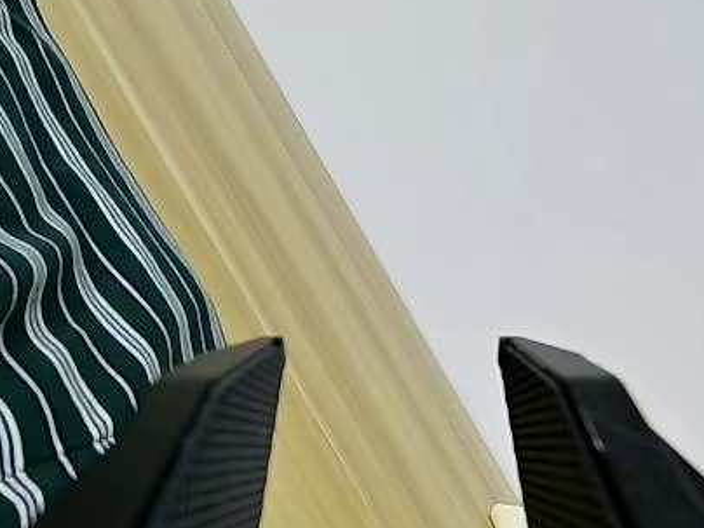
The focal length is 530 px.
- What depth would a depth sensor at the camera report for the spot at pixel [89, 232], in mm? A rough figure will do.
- ~242 mm
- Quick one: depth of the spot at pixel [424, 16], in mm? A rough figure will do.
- ~638 mm
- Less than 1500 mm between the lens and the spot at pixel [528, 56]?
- Yep
